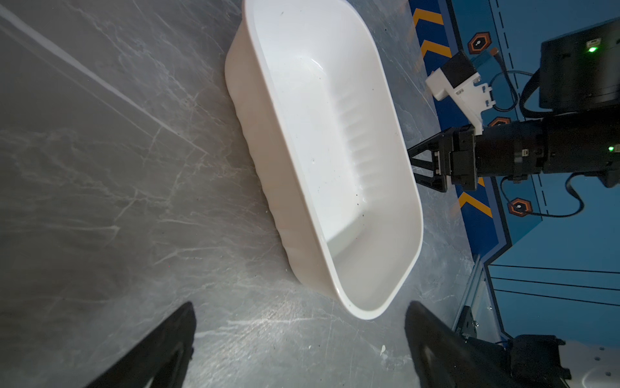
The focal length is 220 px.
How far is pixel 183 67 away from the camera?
15.8cm

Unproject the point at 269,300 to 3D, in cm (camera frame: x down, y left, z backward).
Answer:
(8.3, 2.9, -17.6)

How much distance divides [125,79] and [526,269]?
34.59 inches

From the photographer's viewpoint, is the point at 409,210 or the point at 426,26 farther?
the point at 426,26

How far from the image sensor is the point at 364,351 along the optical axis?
0.24 m

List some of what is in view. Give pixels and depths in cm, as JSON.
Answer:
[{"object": "bin", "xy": [268, 161], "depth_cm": 15.7}]

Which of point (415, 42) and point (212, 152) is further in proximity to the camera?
point (415, 42)

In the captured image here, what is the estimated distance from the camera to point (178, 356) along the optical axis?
8.0 centimetres

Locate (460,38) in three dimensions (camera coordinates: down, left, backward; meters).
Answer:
(-0.373, -0.411, -0.569)

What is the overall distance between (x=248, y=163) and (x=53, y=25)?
0.13 meters

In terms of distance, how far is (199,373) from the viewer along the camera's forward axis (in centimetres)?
13.8

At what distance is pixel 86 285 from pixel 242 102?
13.4 centimetres

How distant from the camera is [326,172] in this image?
24.3 centimetres

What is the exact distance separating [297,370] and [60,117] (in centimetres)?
22.8

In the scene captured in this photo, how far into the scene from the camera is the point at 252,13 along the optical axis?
0.422 ft

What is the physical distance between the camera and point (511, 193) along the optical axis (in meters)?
0.56

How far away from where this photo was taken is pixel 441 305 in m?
0.40

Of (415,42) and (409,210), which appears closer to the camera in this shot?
(409,210)
